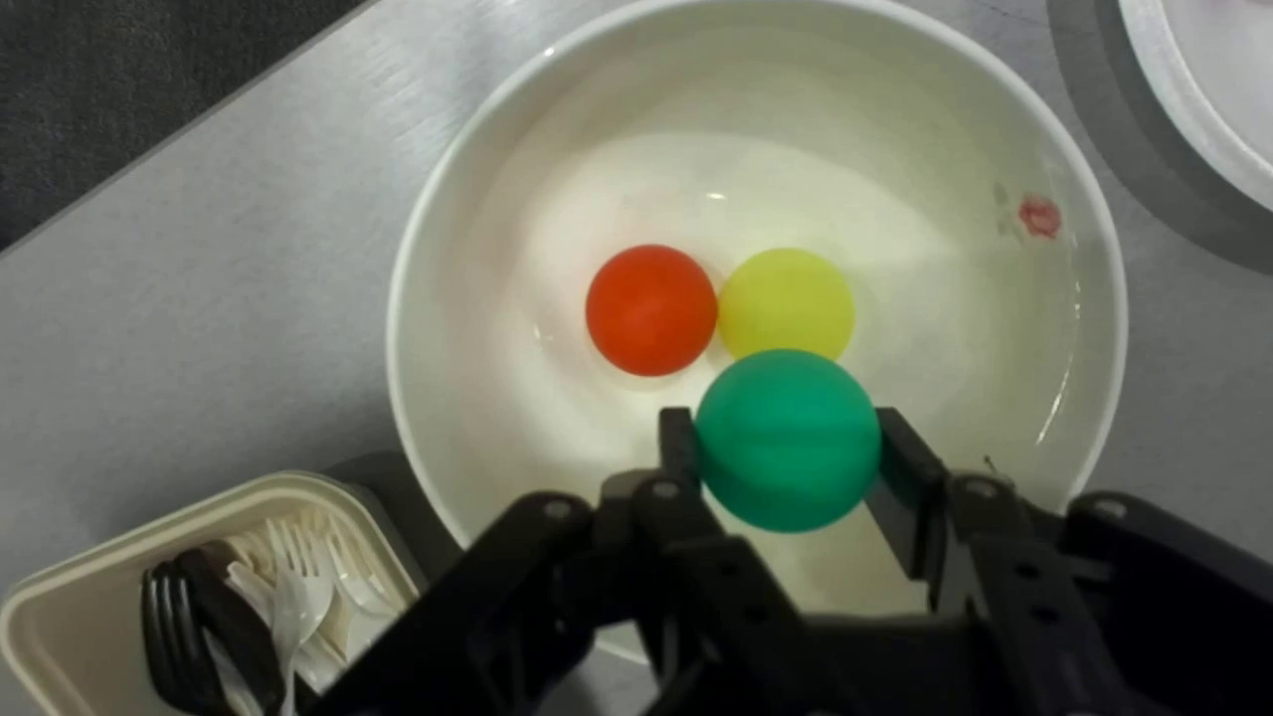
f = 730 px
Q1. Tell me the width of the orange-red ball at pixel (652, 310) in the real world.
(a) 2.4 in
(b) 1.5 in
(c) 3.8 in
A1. b

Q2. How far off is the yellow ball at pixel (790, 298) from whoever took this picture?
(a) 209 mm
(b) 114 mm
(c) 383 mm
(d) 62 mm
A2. a

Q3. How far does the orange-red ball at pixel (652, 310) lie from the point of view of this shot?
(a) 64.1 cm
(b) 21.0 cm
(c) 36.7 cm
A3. b

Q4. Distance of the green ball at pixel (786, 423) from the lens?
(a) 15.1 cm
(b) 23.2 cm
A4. a

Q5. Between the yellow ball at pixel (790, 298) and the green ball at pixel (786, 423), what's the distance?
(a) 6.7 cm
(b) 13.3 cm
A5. a

